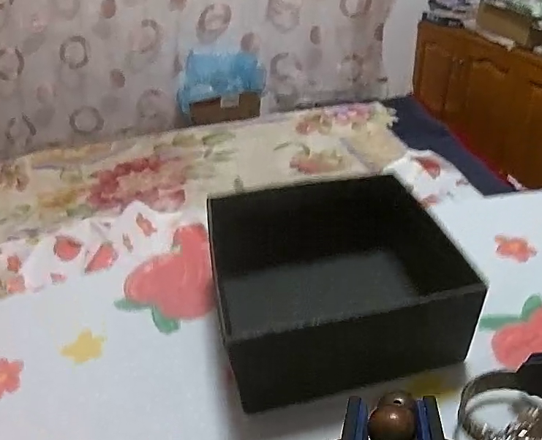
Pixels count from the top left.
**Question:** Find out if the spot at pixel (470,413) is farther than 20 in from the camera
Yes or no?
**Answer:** No

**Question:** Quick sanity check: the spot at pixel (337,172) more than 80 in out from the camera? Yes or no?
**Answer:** No

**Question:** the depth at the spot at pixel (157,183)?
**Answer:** 43.4 in

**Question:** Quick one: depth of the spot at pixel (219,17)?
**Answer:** 74.7 in

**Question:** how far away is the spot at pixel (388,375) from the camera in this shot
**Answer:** 8.6 in

